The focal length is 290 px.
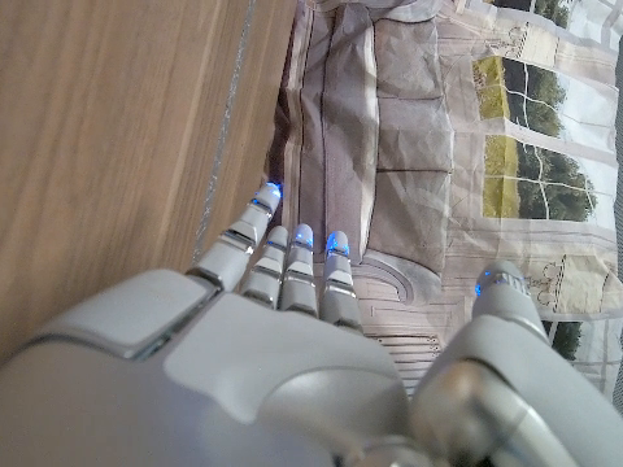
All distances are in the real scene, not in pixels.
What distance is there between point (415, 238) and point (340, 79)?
0.350 metres

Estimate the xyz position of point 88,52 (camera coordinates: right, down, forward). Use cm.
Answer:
(-9.7, -7.3, 13.6)

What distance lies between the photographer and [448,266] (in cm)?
56.2

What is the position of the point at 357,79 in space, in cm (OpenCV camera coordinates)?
(10.1, -30.1, 62.1)

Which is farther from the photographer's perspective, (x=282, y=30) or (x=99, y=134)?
(x=282, y=30)

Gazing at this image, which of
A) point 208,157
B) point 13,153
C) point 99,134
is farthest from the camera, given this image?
point 208,157

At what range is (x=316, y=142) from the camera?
1.934 ft

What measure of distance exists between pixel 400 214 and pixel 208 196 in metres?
0.393

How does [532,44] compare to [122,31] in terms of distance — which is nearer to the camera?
[122,31]

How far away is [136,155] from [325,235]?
0.374 meters

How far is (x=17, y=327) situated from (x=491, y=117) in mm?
699

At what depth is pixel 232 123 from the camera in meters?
0.351

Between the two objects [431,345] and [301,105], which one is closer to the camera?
[431,345]

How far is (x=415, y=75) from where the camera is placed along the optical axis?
0.640 metres

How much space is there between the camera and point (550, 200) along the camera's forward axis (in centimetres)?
54.1

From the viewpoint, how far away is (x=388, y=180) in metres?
0.581

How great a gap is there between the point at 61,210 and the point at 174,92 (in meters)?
0.113

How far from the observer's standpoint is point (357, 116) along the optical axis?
59.2 cm

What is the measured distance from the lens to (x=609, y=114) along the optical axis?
0.676m

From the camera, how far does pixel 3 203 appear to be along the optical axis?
110 mm

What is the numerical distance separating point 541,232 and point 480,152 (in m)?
0.184

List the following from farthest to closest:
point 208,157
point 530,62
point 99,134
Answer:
point 530,62 → point 208,157 → point 99,134

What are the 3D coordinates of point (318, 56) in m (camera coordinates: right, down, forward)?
(0.019, -0.360, 0.653)
